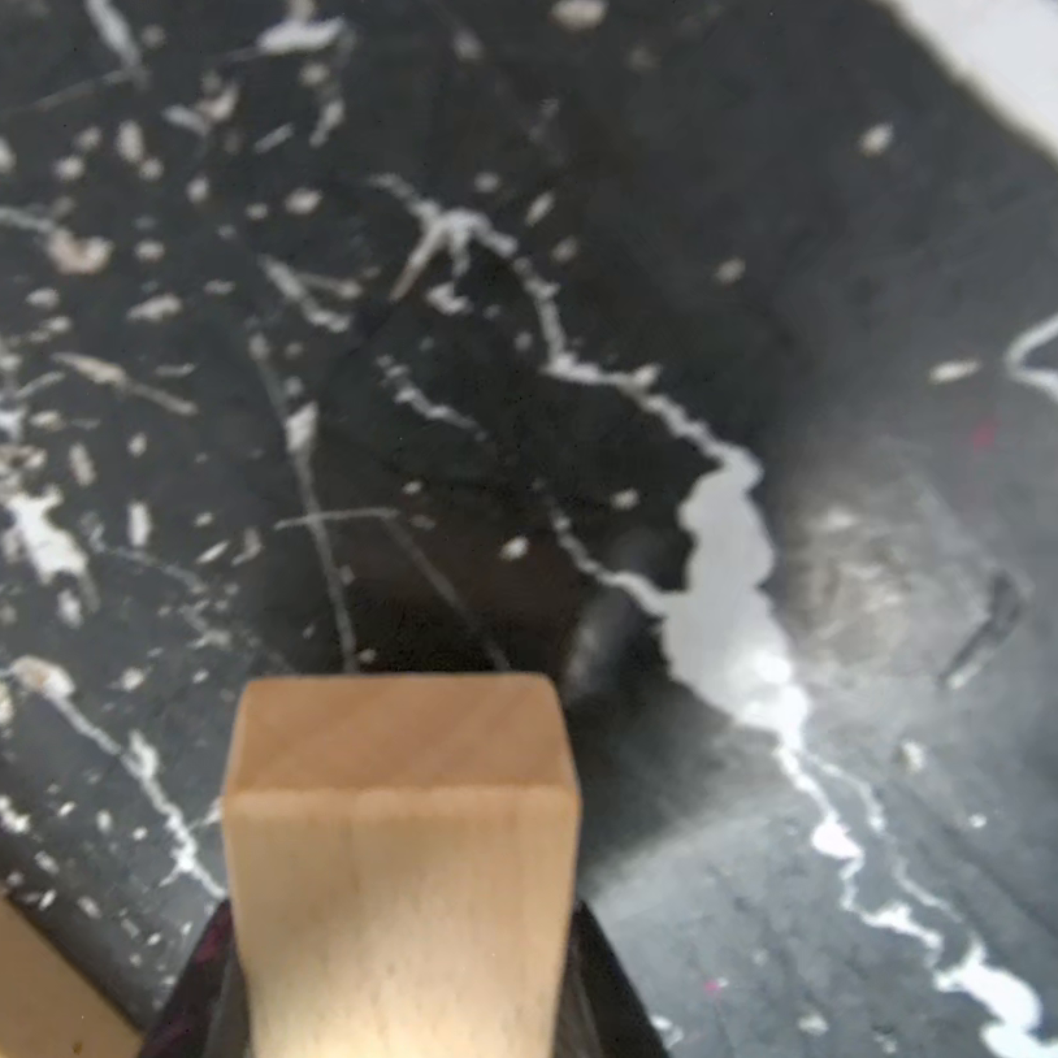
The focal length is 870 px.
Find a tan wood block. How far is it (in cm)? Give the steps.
Position in the image: (397, 802)
Edge pixels: (237, 943), (566, 943)
Apparent size = 566 - 237 = 329 px
Actual size ~ 2.8 cm
Depth = focal length * actual size / apparent size = 870 * 2.8 / 329 = 7.4 cm
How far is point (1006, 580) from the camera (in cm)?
7.6
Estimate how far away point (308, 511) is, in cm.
8.6
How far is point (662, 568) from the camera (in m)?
0.081
